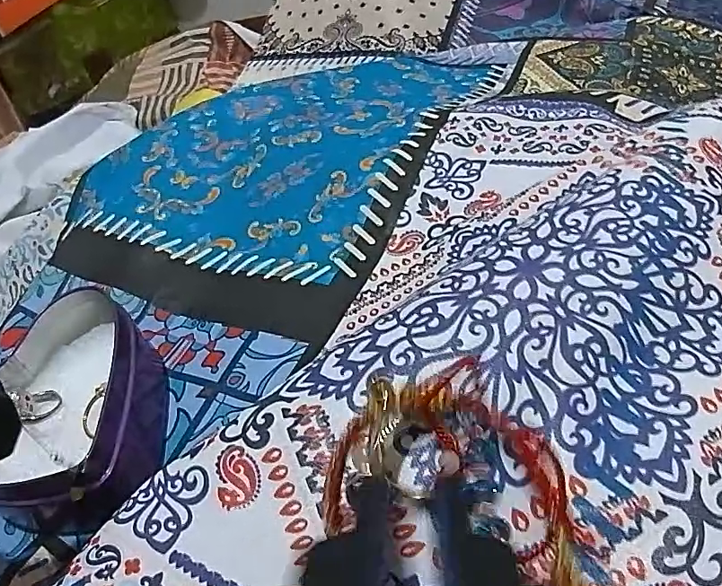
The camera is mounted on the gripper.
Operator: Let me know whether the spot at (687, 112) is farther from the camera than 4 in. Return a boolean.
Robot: true
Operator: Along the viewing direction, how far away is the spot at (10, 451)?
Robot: about 0.114 m
